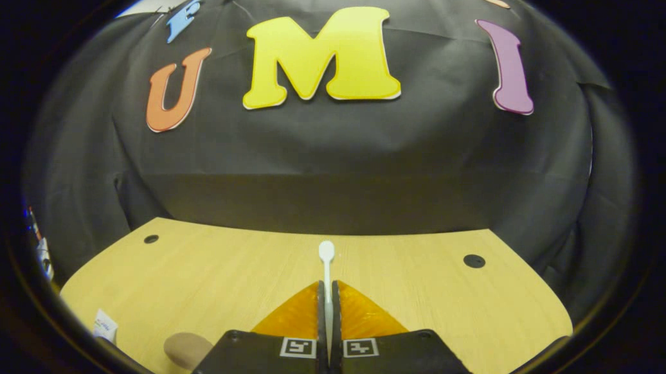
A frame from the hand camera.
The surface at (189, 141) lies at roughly 44.4 cm from the camera.
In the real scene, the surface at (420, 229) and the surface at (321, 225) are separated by 24.3 cm, point to point.
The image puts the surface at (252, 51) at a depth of 37.4 cm.
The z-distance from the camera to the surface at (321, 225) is 48.8 cm.
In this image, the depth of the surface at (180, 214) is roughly 52.4 cm.
